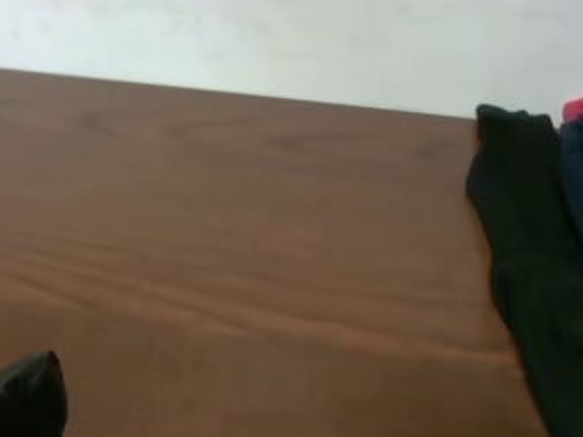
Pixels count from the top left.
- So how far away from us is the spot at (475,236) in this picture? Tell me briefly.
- Roughly 414 mm from the viewpoint.
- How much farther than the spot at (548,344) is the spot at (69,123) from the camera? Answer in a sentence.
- The spot at (69,123) is 261 mm farther back.
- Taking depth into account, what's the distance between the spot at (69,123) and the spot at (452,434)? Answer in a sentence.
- They're about 451 mm apart.
